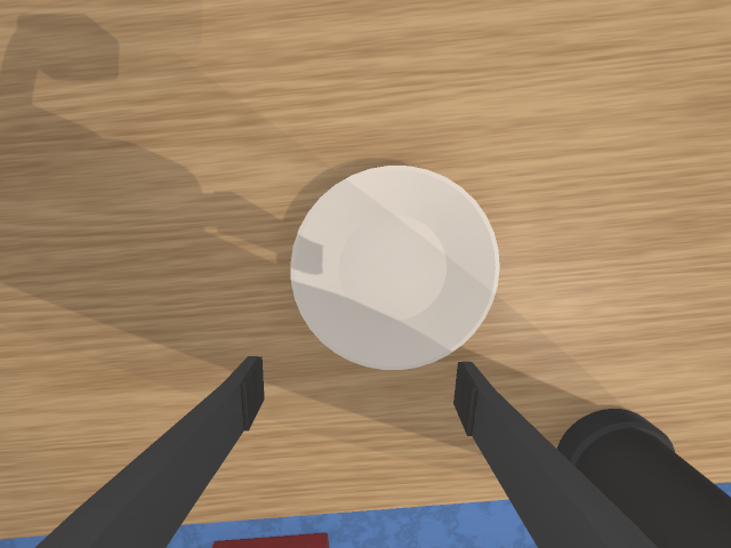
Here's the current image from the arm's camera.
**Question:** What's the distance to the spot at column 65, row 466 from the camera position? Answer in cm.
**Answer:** 28.4 cm

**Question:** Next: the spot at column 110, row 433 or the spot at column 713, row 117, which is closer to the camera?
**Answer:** the spot at column 713, row 117

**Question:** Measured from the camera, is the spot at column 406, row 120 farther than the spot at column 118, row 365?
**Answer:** no

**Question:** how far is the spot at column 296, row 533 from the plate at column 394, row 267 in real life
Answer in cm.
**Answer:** 146.1 cm

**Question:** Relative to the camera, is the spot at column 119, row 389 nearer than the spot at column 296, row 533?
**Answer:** yes

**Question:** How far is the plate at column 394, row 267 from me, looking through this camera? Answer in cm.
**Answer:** 24.2 cm

